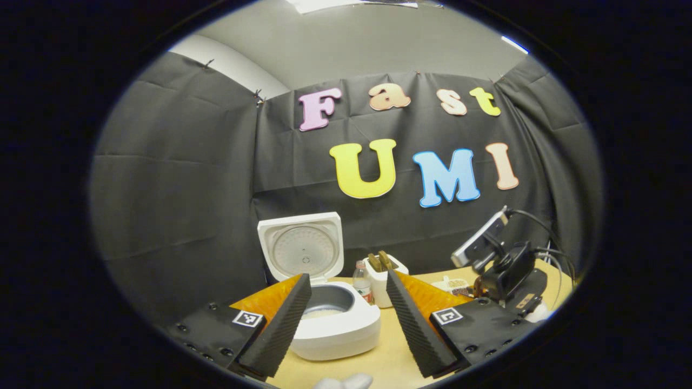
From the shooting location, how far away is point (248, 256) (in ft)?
2.842

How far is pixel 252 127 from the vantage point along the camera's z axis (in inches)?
40.90

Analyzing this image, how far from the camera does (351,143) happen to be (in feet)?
3.103

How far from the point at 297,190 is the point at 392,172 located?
0.554m

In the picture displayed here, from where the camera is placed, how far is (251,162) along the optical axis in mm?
1028

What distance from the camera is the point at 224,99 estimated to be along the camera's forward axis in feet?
2.458

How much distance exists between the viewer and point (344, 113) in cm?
96.7

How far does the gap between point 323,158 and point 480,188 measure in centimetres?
95.4

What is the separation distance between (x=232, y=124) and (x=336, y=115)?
0.694m

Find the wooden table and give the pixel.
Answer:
[389, 362]

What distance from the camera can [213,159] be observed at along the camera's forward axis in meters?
0.732

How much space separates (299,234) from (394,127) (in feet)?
2.688

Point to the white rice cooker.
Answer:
(335, 323)

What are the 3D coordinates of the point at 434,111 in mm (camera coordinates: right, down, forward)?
(547, -593, 842)

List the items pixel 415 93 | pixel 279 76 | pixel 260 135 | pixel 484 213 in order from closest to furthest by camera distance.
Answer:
pixel 484 213, pixel 415 93, pixel 260 135, pixel 279 76

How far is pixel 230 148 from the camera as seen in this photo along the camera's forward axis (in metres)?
0.852

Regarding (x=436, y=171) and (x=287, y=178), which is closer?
(x=436, y=171)

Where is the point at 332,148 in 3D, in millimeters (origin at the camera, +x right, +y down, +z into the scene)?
(-78, -316, 963)

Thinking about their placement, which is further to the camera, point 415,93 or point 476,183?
point 415,93
